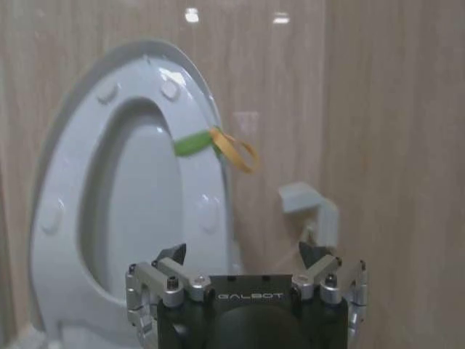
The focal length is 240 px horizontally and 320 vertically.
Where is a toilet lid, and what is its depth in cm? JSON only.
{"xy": [117, 199], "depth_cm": 50.4}
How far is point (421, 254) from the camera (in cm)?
37.4
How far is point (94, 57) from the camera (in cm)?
74.9
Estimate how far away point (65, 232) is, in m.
0.431
